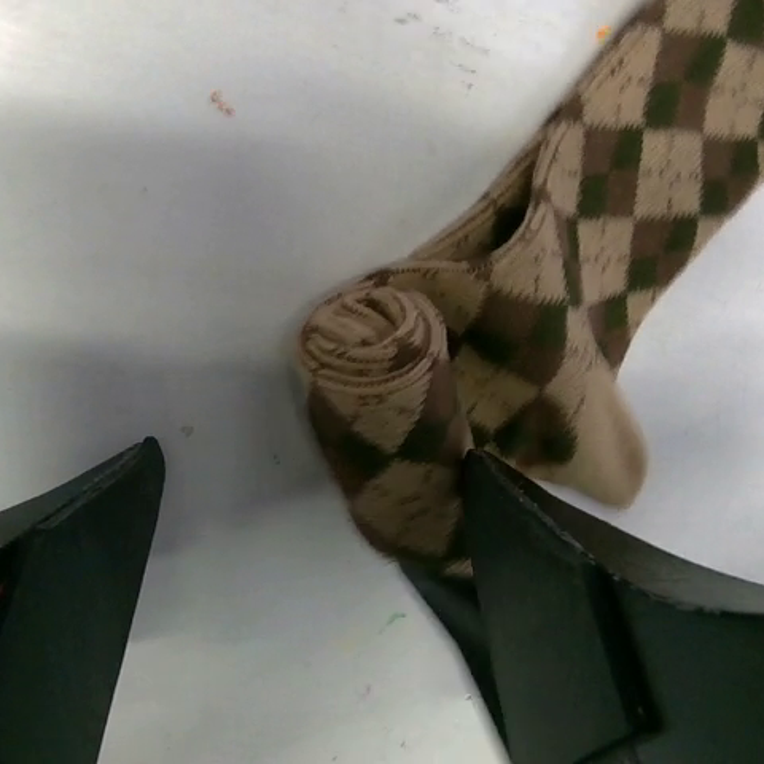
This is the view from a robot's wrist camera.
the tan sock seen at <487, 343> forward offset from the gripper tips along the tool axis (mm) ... 30
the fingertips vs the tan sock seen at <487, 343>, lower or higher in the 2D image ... lower
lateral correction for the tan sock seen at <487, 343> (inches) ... 1.8 to the right
